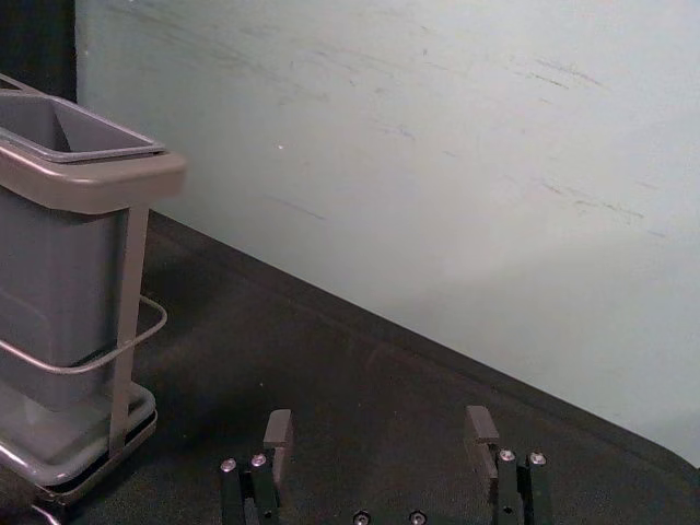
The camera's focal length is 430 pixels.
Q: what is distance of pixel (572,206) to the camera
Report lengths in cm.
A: about 61.2 cm
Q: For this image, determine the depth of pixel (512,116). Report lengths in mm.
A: about 597 mm
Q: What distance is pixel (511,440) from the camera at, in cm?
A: about 33.1 cm
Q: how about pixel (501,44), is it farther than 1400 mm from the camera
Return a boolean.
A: false
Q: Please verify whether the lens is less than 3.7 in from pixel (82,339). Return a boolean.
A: false
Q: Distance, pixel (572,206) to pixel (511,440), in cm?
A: about 40.6 cm
